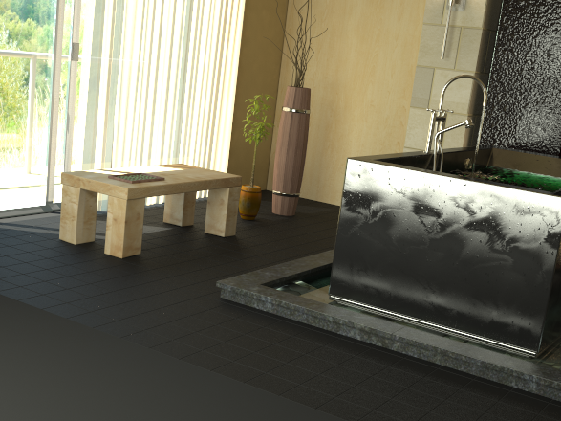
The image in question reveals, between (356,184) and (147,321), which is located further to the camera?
(356,184)

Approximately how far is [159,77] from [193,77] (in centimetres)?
40

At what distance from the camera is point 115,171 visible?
16.8 ft

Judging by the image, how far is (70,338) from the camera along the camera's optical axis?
338cm

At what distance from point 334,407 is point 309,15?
4871 mm

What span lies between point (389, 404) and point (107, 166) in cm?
327

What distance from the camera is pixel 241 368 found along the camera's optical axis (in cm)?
328

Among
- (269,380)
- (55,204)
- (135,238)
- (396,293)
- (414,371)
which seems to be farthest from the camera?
(55,204)

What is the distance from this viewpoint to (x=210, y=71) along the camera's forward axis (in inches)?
258

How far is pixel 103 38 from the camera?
553 cm

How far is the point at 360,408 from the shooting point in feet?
9.99

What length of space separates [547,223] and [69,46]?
3.37 meters

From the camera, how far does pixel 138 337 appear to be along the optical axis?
3.49m

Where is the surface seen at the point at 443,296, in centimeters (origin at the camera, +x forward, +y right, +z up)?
(398, 76, -40)

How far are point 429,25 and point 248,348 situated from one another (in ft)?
12.1

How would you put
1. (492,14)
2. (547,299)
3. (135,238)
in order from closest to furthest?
(547,299), (135,238), (492,14)

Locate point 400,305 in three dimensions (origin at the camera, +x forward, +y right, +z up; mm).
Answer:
(4098, 581, -460)

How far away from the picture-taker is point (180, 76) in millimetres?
6286

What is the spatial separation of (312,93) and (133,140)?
6.47ft

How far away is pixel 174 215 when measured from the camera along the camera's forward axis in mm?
5721

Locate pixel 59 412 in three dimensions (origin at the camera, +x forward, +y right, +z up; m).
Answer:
(2.70, -0.72, -0.66)

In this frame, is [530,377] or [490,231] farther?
[490,231]

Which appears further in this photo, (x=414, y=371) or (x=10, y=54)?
(x=10, y=54)
